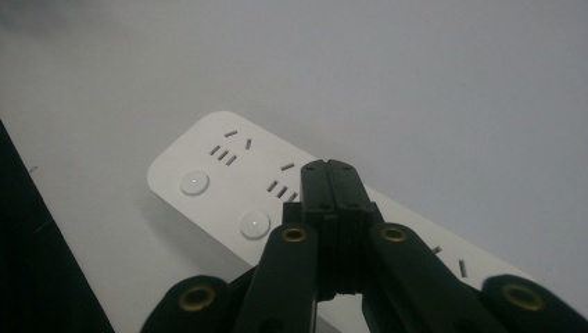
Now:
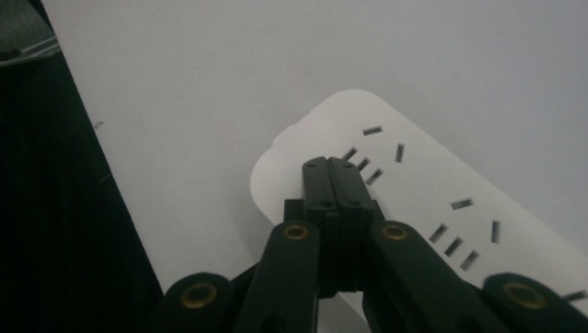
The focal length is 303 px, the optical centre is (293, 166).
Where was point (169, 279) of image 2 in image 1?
[93, 269]
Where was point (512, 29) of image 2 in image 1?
[338, 68]
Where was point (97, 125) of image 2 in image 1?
[32, 169]
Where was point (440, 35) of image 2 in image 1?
[291, 76]
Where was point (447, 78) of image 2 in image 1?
[297, 102]
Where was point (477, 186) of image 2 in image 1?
[297, 155]
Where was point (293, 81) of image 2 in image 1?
[189, 118]
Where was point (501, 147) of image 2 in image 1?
[334, 139]
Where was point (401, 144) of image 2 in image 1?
[249, 139]
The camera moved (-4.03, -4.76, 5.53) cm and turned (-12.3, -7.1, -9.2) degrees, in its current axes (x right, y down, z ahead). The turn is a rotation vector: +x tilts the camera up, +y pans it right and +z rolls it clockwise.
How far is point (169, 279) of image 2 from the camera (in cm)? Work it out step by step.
Match in image 1: (93, 269)
Lens distortion: small
Corrected for the turn = (93, 269) rotated by (12.3, 7.1, 9.2) degrees = (142, 170)
Disparity in y = 170 - 279 = -109 px
Pixels from centre = 170 - 166 = 4 px
Depth = (focal length * move down - pixels from centre * move ahead) / disparity = (303 * (-4.76) - 4 * 5.53) / (-109) = (-1442.28 - 22.12) / (-109) = -1464.4 / (-109) = 13.4 cm
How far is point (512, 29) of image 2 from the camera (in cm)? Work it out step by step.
Match in image 1: (338, 68)
Lens distortion: small
Corrected for the turn = (338, 68) rotated by (12.3, 7.1, 9.2) degrees = (407, -2)
Disparity in x = 407 - 512 = -105 px
Pixels from centre = 407 - 293 = 114 px
Depth = (focal length * move right - pixels from centre * move ahead) / disparity = (303 * (-4.03) - 114 * 5.53) / (-105) = (-1221.09 - 630.42) / (-105) = -1851.51 / (-105) = 17.6 cm
